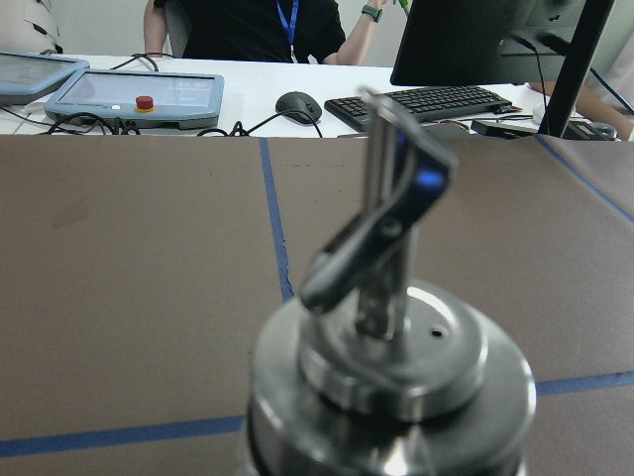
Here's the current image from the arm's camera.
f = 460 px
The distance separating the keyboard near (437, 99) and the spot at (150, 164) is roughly 0.733 m.
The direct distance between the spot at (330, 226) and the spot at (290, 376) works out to 0.297 m.
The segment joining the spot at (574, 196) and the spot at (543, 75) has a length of 0.363 m.
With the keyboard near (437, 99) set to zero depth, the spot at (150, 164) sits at -0.525 m.
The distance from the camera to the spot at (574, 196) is 0.547 m.
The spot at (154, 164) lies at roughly 0.511 m from the camera.
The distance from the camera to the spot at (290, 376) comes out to 0.157 m.
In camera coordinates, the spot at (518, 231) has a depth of 0.475 m.
